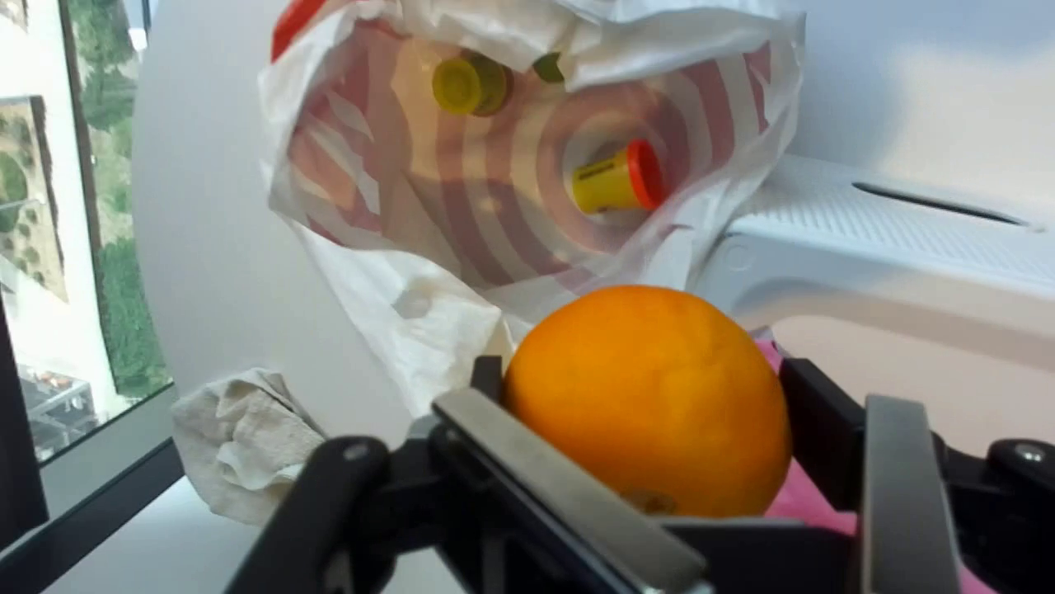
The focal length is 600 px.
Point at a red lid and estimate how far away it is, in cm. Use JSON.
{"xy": [646, 175], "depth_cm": 44.2}
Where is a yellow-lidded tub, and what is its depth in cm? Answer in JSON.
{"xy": [471, 86], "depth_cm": 42.9}
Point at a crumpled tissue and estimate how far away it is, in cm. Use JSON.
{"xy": [247, 446], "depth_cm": 68.6}
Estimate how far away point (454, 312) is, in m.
0.307
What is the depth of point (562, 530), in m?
0.083
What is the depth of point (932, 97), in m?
0.403
